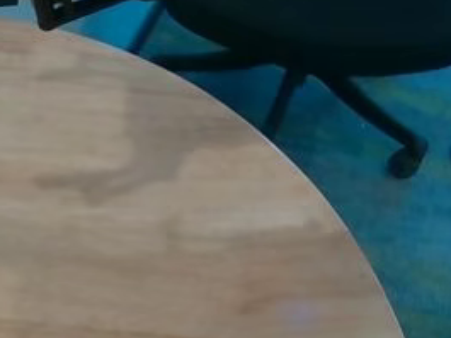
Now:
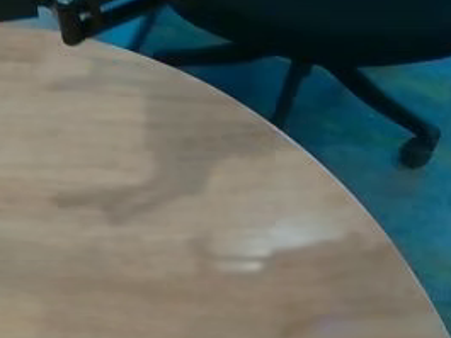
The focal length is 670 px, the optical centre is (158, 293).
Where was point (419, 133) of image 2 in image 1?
[407, 144]
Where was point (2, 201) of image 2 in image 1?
out of view
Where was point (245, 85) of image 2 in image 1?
[240, 92]
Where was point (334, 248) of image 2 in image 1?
[294, 234]
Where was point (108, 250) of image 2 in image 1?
[84, 228]
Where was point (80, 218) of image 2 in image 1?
[60, 198]
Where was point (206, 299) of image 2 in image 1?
[173, 276]
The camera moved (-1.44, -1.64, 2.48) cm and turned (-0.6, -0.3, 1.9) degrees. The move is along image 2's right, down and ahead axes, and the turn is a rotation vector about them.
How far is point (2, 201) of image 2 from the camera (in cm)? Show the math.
In image 1: out of view, so can't triangulate
Depth by eye ≈ 35.9 cm
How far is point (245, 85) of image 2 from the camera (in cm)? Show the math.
In image 1: (240, 92)
Lens distortion: small
With the camera's turn undone = (240, 92) rotated by (0.6, 0.3, -1.9) degrees = (237, 82)
Shift in x = 237 − 245 = -8 px, too small to triangulate
Depth by eye ≈ 140.9 cm
